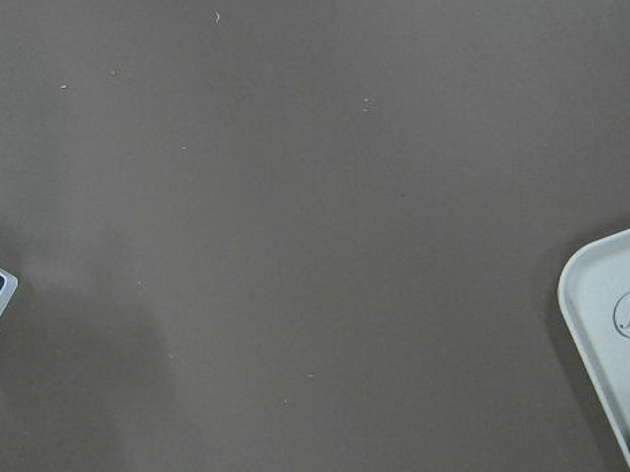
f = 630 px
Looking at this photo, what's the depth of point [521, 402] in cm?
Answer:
Approximately 38.9 cm.
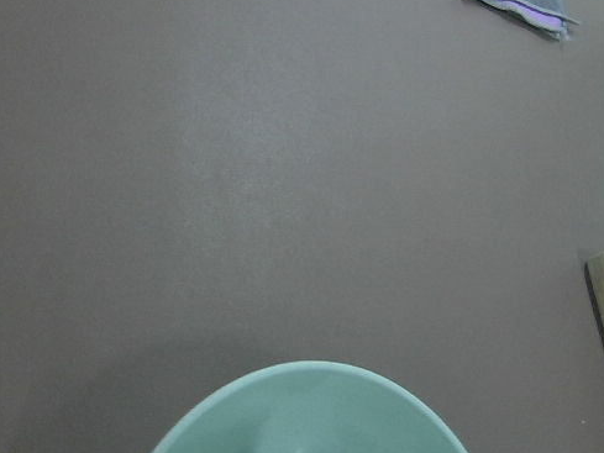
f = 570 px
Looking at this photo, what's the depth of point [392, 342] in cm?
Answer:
Approximately 28.4 cm.
